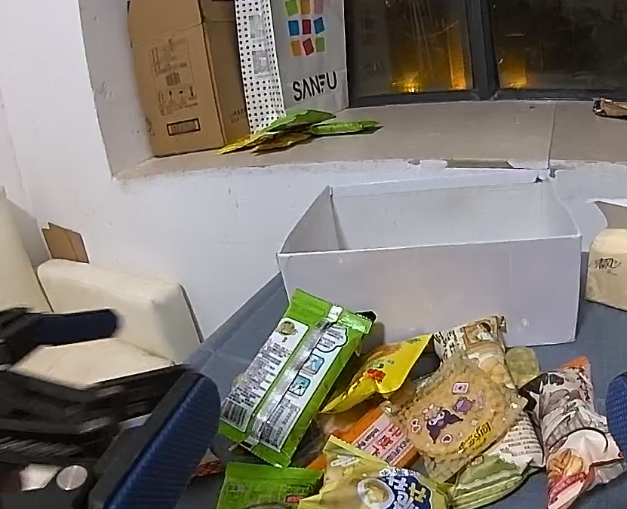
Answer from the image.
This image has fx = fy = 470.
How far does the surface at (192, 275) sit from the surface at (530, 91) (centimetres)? My estimate is 88.8 centimetres.
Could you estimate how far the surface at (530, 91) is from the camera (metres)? 0.970 metres.
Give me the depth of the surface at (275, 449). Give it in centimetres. 33.2 centimetres.
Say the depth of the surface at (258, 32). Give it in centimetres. About 92.6 centimetres from the camera.
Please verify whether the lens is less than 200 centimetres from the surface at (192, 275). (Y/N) Y
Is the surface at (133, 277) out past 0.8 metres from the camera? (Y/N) Y
